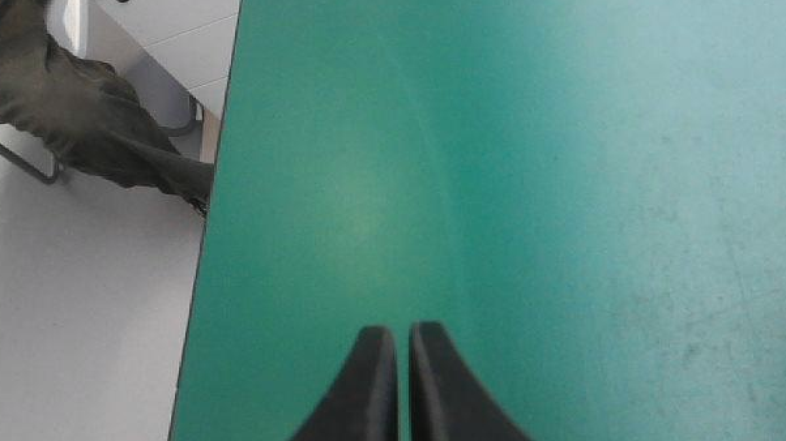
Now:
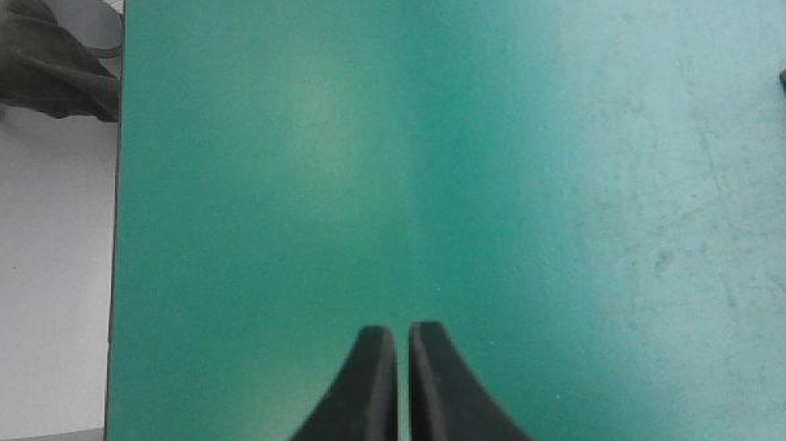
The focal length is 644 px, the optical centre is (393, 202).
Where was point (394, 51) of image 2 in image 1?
[457, 151]
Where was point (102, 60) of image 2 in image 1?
[172, 138]
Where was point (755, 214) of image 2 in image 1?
[775, 319]
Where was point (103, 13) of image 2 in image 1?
[178, 96]
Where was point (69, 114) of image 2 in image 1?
[136, 184]
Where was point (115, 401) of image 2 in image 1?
out of view
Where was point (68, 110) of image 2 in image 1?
[136, 181]
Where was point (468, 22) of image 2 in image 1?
[523, 132]
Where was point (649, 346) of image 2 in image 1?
[676, 431]
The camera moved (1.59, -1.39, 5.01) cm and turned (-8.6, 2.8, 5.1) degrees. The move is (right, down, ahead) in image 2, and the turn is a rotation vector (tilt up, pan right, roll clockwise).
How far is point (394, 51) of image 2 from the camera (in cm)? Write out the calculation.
Match in image 1: (457, 151)
Lens distortion: small
Corrected for the turn = (457, 151) rotated by (8.6, -2.8, -5.1) degrees = (417, 48)
Shift in x = 417 − 394 = 23 px
Pixels from centre = 417 − 393 = 24 px
Depth = (focal length × move right − pixels from centre × move ahead) / shift = (644 × 1.59 − 24 × 5.01) / 23 = (1023.96 − 120.24) / 23 = 903.72 / 23 = 39.3 cm
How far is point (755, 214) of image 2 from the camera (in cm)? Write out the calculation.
Match in image 1: (775, 319)
Lens distortion: small
Corrected for the turn = (775, 319) rotated by (8.6, -2.8, -5.1) degrees = (734, 188)
Shift in y = 188 − 214 = -26 px
Pixels from centre = 188 − 202 = -14 px
Depth = (focal length × move down − pixels from centre × move ahead) / shift = (644 × (-1.39) − (-14) × 5.01) / (-26) = (-895.16 − (-70.14)) / (-26) = -825.02 / (-26) = 31.7 cm
